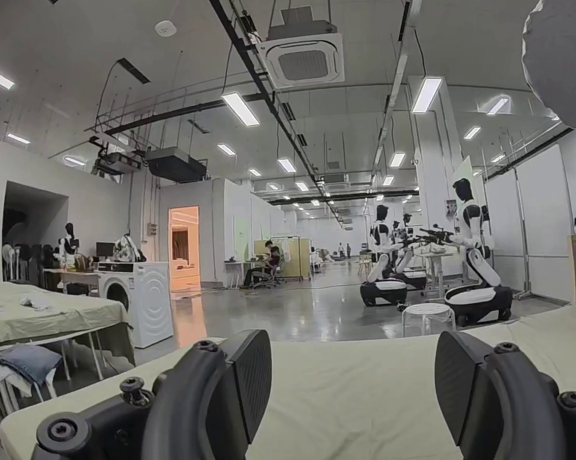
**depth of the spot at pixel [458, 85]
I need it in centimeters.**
584.7

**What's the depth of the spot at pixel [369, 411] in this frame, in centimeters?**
56.3

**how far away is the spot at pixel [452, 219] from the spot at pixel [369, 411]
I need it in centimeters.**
607.7

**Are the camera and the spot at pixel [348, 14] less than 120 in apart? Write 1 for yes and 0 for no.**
0

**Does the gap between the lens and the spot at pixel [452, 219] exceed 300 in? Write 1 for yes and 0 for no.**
0

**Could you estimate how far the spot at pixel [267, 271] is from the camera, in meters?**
7.755

